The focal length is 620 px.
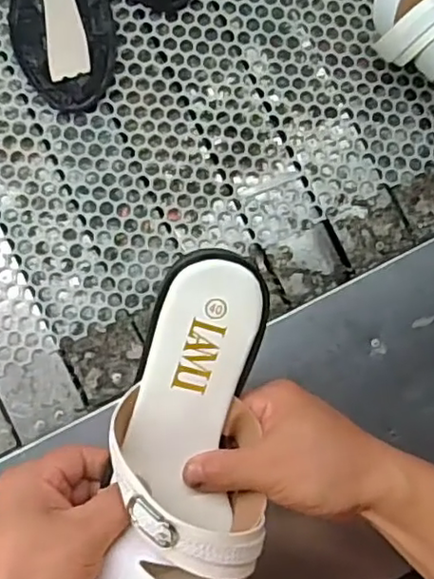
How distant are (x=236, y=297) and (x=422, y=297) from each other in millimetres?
246

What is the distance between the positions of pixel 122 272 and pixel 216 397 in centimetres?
21.4

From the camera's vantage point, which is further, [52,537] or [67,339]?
[67,339]

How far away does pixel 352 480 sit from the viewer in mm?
352

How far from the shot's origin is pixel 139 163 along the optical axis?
0.56 metres

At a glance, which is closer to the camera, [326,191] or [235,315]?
[235,315]

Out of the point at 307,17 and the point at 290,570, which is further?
the point at 307,17

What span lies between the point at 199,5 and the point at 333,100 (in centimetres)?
15.2

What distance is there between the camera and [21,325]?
0.55 meters

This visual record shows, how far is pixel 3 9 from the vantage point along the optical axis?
1.872 ft

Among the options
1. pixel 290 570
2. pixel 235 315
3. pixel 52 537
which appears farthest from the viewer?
pixel 290 570

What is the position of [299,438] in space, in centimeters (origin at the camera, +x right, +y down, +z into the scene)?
(4.9, 8.8, 36.0)

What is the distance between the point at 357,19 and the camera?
57.8 cm

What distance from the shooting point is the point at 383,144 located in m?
0.57

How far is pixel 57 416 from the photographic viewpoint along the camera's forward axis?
54.1cm

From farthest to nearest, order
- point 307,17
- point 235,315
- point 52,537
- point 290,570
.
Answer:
point 307,17, point 290,570, point 235,315, point 52,537

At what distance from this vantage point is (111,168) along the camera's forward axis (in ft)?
1.83

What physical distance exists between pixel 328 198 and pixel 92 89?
9.23 inches

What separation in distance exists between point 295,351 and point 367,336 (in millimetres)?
64

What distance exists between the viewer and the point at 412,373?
52.9 cm

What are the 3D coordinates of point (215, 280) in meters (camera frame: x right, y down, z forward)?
(-0.001, -0.005, 0.350)

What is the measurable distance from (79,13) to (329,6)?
231 mm

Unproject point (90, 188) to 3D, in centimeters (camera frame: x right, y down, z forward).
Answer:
(-11.3, -9.0, 55.8)
